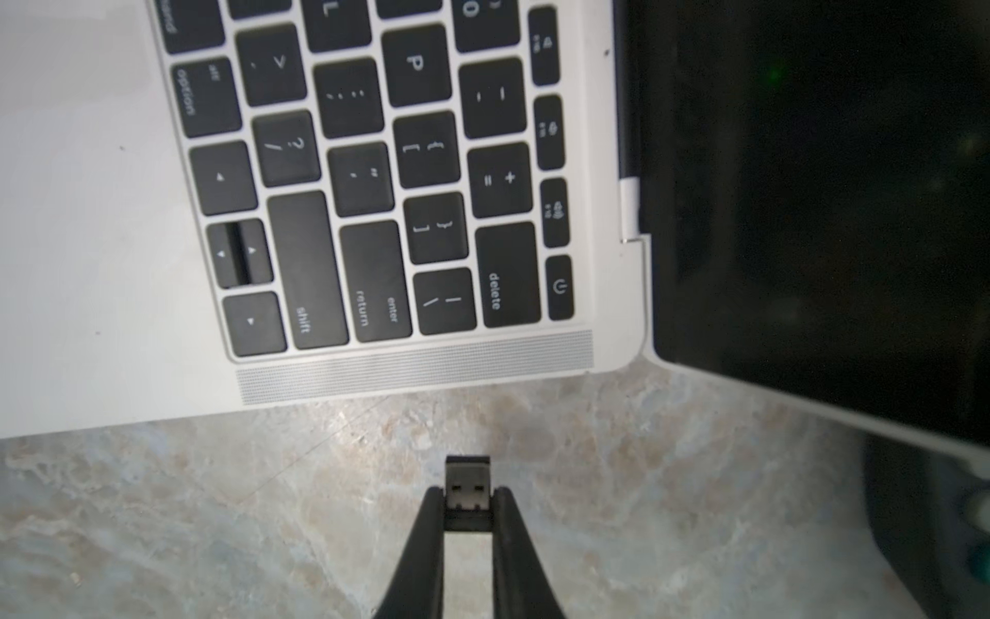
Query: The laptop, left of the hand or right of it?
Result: left
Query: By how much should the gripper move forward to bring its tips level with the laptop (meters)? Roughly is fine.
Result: 0.04m
